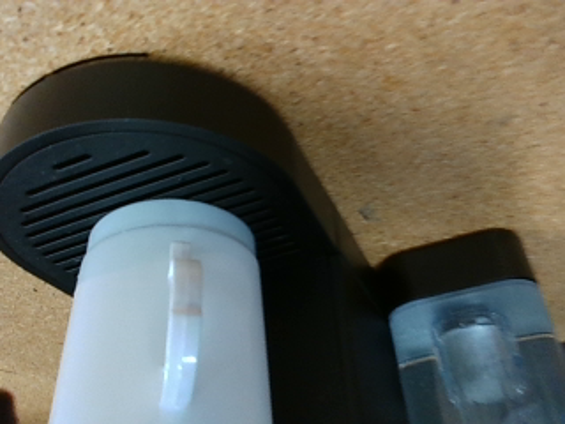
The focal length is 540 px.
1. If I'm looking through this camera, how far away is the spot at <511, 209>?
269 mm
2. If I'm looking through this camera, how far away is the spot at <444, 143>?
225 mm
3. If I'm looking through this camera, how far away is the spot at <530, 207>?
269 mm
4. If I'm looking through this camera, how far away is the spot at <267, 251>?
225 mm
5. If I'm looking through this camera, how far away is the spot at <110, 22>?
166 mm
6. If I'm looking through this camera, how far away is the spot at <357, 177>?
238 mm
